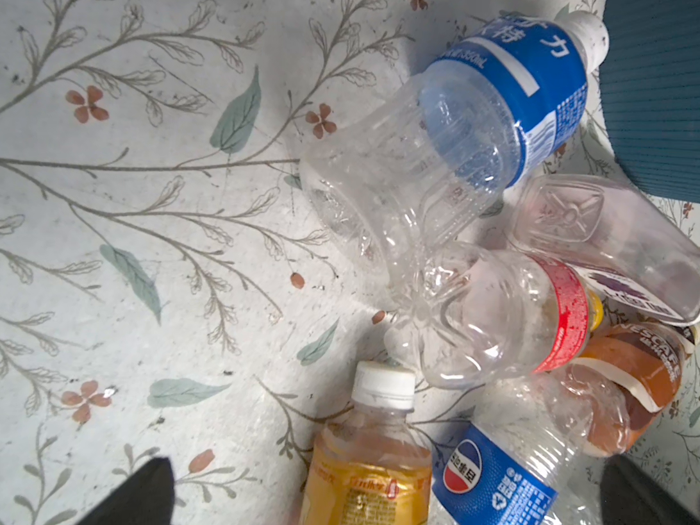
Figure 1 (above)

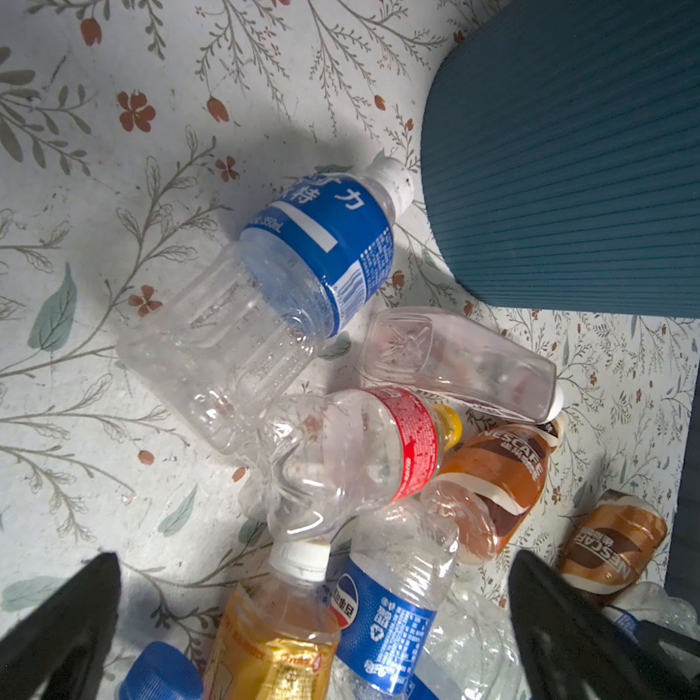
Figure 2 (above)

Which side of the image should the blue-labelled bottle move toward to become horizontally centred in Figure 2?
Right

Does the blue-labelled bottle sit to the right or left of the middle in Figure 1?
Right

